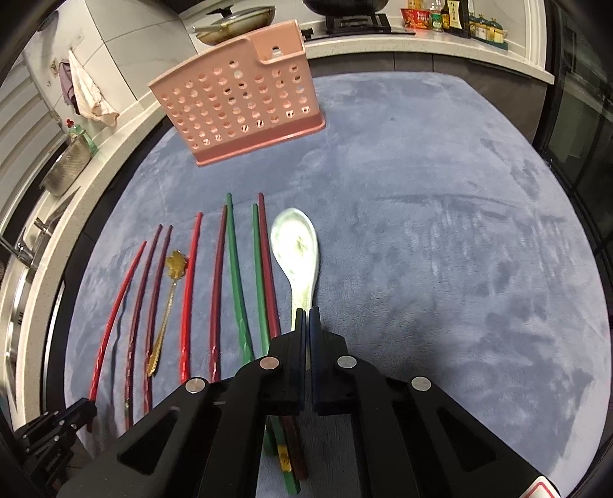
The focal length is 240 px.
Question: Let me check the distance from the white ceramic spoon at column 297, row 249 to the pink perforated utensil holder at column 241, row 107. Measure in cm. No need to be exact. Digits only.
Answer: 19

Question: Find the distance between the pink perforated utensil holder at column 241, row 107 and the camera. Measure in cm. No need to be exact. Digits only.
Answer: 22

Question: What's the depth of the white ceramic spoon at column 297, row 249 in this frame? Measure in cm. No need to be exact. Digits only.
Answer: 17

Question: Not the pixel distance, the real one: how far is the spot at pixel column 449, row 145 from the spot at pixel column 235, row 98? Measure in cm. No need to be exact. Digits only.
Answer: 25

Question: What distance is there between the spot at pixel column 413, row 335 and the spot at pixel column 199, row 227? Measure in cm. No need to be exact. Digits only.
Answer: 22

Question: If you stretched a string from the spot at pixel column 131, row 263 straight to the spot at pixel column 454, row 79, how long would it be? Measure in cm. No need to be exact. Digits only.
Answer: 64

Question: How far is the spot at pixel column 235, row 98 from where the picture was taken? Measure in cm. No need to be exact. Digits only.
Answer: 21

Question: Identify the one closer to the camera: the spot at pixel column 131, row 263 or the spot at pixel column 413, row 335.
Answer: spot at pixel column 413, row 335

